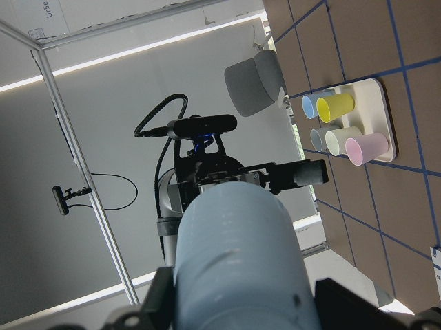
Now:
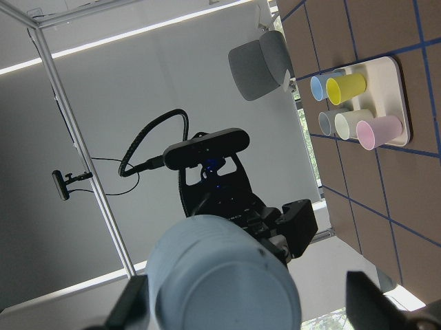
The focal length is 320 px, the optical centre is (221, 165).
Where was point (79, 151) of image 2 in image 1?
[79, 167]
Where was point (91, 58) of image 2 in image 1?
[91, 76]
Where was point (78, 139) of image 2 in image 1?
[78, 155]
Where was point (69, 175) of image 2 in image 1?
[69, 190]
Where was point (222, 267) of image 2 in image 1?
moved
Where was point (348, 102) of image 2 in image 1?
[338, 119]
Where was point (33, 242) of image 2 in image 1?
[30, 257]
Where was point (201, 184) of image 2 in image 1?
moved
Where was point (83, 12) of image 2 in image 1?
[85, 34]
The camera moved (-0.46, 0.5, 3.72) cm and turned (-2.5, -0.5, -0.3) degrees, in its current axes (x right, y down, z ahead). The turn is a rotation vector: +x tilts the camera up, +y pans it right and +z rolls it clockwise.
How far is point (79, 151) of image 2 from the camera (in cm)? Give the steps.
Same point in image 1: (79, 167)
Lens distortion: small
Corrected for the turn = (79, 167) rotated by (2.5, 0.5, 0.3) degrees = (82, 152)
Parallax in x = 82 - 79 = 3 px, too small to triangulate
Depth by eye ~ 123.6 cm
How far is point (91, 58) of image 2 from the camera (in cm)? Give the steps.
Same point in image 1: (91, 76)
Lens distortion: small
Corrected for the turn = (91, 76) rotated by (2.5, 0.5, 0.3) degrees = (93, 60)
Parallax in x = 93 - 91 = 2 px, too small to triangulate
Depth by eye ~ 228.4 cm
